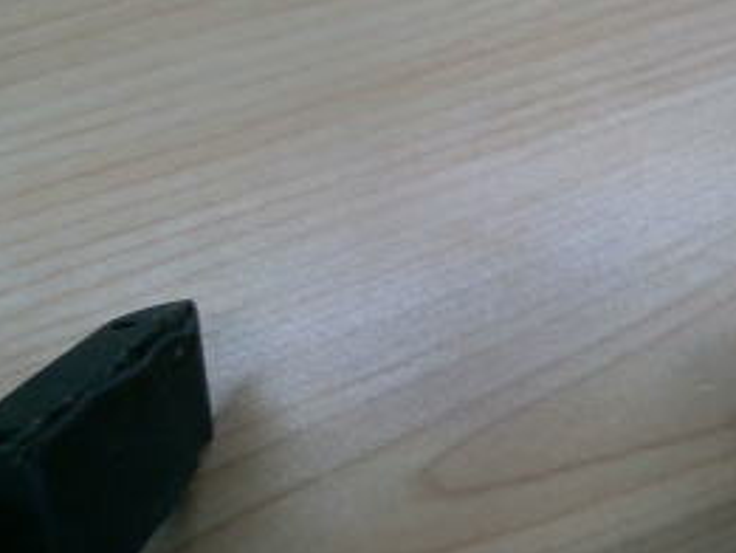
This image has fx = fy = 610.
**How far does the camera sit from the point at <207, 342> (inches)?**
Maybe 4.3 inches.

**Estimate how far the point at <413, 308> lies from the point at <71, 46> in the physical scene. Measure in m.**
I get 0.100 metres.

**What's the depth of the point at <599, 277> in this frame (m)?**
The depth is 0.106 metres.

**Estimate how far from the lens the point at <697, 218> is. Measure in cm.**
I'd say 10.9 centimetres.

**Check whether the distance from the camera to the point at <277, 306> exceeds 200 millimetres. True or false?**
False

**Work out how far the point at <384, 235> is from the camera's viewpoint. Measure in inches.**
About 4.5 inches.

